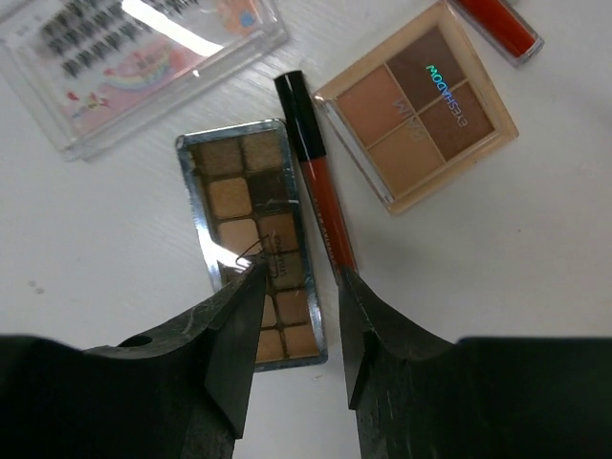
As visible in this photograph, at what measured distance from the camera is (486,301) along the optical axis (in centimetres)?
20.1

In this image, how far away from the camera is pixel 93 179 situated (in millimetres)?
185

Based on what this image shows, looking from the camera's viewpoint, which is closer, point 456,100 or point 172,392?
point 172,392

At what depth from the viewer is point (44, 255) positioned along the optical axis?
198 mm

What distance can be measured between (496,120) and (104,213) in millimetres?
196

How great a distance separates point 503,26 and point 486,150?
5.2cm

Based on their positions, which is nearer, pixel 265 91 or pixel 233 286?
pixel 233 286

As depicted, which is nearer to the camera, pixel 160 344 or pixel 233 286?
pixel 160 344

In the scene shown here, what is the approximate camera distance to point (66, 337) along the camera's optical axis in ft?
0.698

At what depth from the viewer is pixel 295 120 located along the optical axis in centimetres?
16.7

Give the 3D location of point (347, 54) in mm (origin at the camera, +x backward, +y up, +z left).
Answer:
(-166, 76, -15)

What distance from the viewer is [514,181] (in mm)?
181

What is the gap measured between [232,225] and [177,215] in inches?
1.17

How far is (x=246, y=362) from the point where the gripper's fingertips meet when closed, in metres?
0.044

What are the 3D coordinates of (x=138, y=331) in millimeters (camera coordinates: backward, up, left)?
(-210, -59, 99)

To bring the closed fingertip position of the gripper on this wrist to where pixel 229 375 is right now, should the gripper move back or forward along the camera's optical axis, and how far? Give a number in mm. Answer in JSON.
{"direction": "back", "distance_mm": 55}

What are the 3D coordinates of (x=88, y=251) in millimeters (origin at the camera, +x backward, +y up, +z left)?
(-196, -13, 119)

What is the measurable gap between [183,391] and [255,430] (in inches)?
7.40

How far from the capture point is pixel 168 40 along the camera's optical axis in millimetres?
165

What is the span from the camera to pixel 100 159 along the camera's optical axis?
182mm

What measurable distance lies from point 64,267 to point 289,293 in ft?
0.400

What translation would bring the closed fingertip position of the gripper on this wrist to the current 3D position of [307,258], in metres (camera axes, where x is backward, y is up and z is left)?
(-0.041, 0.003, -0.002)

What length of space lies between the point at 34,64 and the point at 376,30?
0.155 m

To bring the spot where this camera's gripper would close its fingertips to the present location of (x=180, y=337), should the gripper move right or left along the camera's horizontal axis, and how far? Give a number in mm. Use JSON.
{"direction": "left", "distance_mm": 22}

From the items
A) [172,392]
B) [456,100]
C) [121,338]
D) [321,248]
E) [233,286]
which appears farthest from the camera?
[121,338]

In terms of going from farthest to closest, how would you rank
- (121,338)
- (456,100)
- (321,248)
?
(121,338) → (321,248) → (456,100)

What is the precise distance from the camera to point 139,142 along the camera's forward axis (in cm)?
17.9
